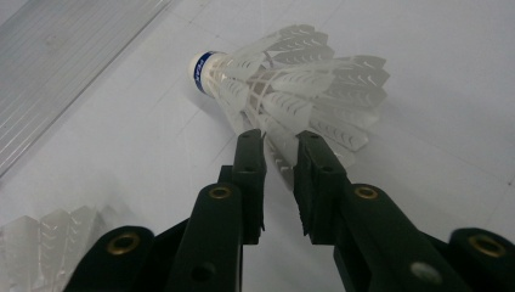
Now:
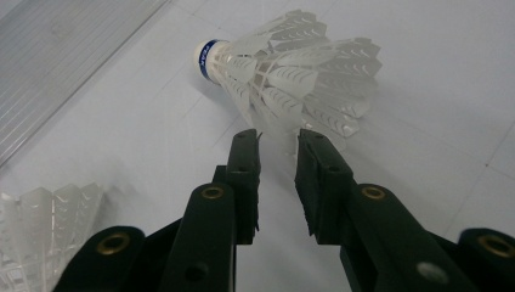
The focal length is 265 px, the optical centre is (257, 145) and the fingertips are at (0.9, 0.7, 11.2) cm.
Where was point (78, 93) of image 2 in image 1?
[72, 106]
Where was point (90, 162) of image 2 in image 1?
[84, 180]
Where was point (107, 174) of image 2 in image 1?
[101, 193]
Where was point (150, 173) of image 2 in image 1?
[145, 191]
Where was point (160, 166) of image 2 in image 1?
[156, 184]
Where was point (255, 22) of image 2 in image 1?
[254, 29]
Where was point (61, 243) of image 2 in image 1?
[49, 273]
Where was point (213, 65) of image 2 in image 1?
[208, 79]
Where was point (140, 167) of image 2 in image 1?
[135, 185]
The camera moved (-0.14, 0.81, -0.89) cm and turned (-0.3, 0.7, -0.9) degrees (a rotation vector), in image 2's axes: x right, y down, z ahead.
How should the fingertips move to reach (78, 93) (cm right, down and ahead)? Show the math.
Same point in image 1: (72, 106)
Lens distortion: small
Corrected for the turn = (72, 106) rotated by (0.3, -0.7, 0.9) degrees = (68, 101)
Shift in x = 68 - 78 = -10 px
Pixels from centre = 68 - 257 = -189 px
Depth = (focal length * move right - pixels from centre * move ahead) / shift = (265 * (-0.14) - (-189) * (-0.89)) / (-10) = (-37.1 - 168.21) / (-10) = -205.31 / (-10) = 20.5 cm
Right of the camera ~ -14.0 cm
Down from the camera ~ -4.1 cm
From the fingertips = (right, down, depth) - fingertips = (-14.0, -4.1, 20.5) - (0.9, 0.7, 11.2) = (-14.9, -4.8, 9.3) cm
Between the fingers? no
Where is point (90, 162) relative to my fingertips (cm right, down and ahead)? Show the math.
Same point in image 1: (84, 180)
Lens distortion: small
Corrected for the turn = (84, 180) rotated by (0.3, -0.7, 0.9) degrees = (79, 176)
Shift in y = 176 - 162 = 14 px
Pixels from centre = 176 - 145 = 31 px
Depth = (focal length * move down - pixels from centre * move ahead) / shift = (265 * 0.81 - 31 * (-0.89)) / 14 = (214.65 - (-27.59)) / 14 = 242.24 / 14 = 17.3 cm
Right of the camera = (x - centre x) * depth / focal length = (90 - 257) * 17.3 / 265 = -10.9 cm
Down from the camera = (y - centre y) * depth / focal length = (162 - 145) * 17.3 / 265 = 1.1 cm
From the fingertips = (right, down, depth) - fingertips = (-10.9, 1.1, 17.3) - (0.9, 0.7, 11.2) = (-11.8, 0.4, 6.1) cm
Between the fingers? no
